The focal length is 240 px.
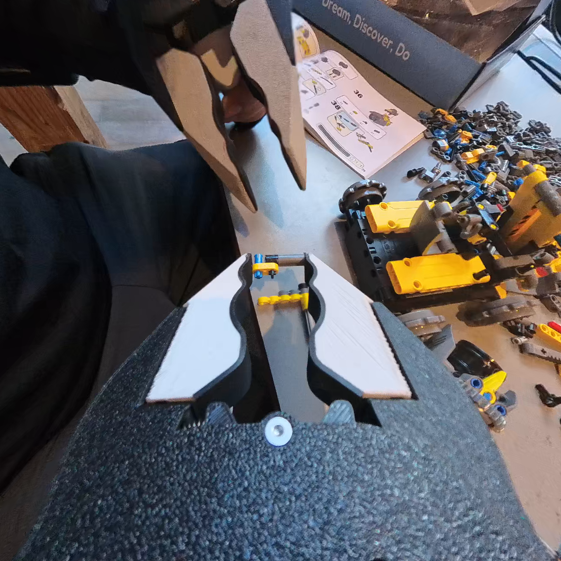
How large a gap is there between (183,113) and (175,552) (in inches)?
7.18

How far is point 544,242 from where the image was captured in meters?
0.162

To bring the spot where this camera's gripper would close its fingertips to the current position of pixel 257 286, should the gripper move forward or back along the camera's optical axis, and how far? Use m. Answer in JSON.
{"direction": "forward", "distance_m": 0.027}

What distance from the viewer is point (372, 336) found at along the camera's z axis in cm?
8.1

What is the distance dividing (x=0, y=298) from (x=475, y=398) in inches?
10.84

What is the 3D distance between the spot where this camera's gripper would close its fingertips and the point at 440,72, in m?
0.343

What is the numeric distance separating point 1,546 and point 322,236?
32.3 centimetres

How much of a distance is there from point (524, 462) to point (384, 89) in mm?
412

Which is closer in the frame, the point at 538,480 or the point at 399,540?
the point at 399,540

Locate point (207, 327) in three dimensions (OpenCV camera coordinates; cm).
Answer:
(-2.6, 1.7, 8.3)

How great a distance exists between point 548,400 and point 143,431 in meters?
0.263

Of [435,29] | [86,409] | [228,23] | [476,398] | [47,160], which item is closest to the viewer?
[476,398]

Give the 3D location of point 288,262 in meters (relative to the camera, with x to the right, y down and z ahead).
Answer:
(0.005, -0.011, 0.140)

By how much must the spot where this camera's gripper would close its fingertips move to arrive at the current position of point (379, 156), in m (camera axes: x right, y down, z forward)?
(0.109, -0.122, 0.106)

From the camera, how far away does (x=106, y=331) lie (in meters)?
0.229

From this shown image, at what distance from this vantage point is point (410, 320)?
0.486ft

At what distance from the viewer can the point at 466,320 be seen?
0.640ft

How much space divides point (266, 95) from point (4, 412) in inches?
9.86

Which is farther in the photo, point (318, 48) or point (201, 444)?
point (318, 48)

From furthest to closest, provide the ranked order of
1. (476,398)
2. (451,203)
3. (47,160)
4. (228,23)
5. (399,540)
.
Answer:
(47,160) > (451,203) > (228,23) > (476,398) > (399,540)

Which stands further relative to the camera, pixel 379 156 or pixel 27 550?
pixel 379 156

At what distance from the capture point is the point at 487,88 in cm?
36.3

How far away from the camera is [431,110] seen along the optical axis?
12.35 inches

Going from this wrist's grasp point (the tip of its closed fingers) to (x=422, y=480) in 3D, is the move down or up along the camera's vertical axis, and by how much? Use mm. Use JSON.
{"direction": "down", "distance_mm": 52}

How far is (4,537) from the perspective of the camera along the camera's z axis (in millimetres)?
164

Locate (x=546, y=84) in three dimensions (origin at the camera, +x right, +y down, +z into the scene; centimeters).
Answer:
(45.1, -33.2, 39.8)

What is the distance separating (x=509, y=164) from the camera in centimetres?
28.5
